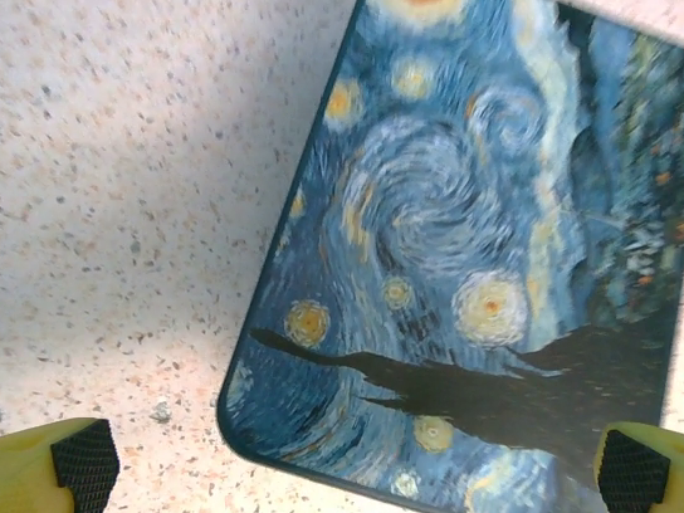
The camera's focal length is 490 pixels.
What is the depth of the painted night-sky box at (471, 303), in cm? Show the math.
Physical span ≈ 16.9 cm
Opposite edges: (410, 505), (563, 5)
Apparent span = √((563 - 410)² + (505 - 5)²) = 523 px
Depth = focal length · physical span / apparent span = 490 · 16.9 / 523 = 15.8 cm
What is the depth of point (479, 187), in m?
0.15
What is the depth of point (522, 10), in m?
0.17
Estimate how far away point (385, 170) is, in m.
0.15
